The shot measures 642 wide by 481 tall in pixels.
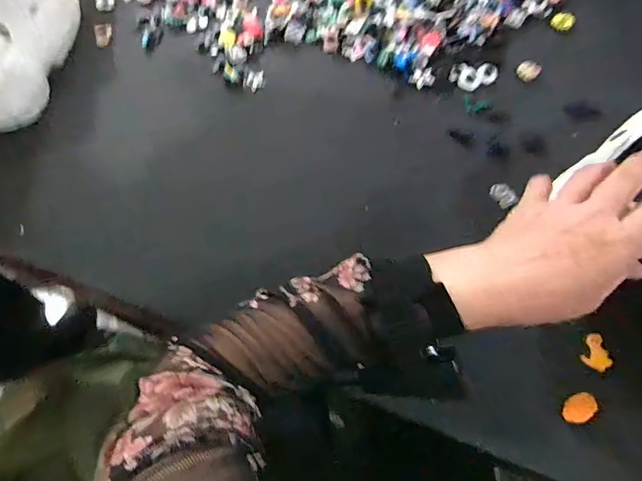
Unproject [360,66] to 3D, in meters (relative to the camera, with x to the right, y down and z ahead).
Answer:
(0.049, -0.227, 0.513)

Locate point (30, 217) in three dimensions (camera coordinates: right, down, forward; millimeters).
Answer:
(-352, -27, 439)

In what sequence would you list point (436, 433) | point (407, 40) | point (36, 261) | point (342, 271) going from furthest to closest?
point (407, 40)
point (36, 261)
point (436, 433)
point (342, 271)

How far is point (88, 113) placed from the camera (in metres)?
0.468

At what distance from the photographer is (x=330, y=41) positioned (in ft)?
1.683

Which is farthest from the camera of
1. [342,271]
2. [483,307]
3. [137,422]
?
[342,271]

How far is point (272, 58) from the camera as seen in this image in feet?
1.655

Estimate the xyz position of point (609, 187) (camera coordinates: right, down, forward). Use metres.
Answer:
(0.188, -0.036, 0.281)

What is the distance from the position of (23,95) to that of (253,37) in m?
0.292

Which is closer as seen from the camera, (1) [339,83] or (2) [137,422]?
(2) [137,422]

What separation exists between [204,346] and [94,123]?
0.373 metres

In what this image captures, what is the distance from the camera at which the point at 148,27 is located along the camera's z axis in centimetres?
51.1

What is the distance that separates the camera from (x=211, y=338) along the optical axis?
0.861 feet

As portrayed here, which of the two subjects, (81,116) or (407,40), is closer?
(81,116)

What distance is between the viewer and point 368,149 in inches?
19.50

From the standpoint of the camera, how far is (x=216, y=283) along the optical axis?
1.655 feet

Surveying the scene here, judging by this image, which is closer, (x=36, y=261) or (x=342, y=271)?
(x=342, y=271)

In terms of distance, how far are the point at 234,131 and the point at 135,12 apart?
0.242m

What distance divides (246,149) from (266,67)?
10.9 cm

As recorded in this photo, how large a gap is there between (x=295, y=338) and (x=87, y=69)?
470 mm

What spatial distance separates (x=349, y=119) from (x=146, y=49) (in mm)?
289

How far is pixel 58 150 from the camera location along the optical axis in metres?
0.456

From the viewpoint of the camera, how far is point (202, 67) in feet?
1.597
